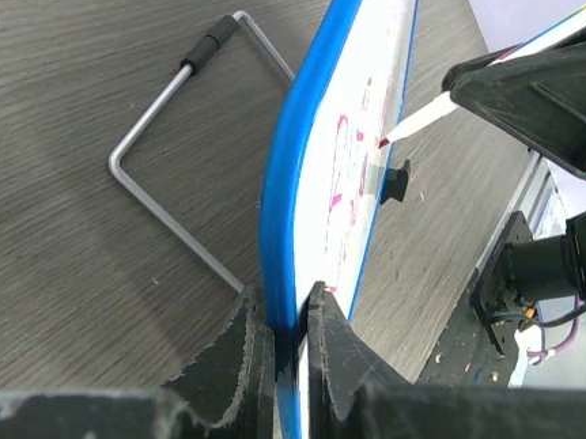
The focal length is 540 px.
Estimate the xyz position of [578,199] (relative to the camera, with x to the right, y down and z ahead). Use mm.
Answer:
(429, -30, 793)

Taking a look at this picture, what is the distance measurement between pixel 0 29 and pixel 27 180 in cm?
6.4

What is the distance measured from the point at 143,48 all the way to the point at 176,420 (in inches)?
10.57

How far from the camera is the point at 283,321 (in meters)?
0.113

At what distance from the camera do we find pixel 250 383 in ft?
0.262

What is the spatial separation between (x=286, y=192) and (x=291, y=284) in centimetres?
2.4

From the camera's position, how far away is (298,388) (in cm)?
12.9

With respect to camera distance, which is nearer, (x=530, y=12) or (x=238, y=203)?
(x=238, y=203)

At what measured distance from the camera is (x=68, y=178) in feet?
0.736

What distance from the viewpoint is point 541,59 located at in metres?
0.241

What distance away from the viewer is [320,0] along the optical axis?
0.415 m

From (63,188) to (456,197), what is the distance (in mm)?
389

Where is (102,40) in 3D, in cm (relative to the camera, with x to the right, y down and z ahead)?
(-9.0, -8.5, 25.5)

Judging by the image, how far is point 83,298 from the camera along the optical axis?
21.5 centimetres

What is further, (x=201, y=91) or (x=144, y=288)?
(x=201, y=91)

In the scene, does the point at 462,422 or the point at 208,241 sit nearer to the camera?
the point at 462,422

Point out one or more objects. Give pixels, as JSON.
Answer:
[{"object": "bent wire stand", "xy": [144, 120]}]

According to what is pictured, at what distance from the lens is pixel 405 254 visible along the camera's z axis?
0.417m
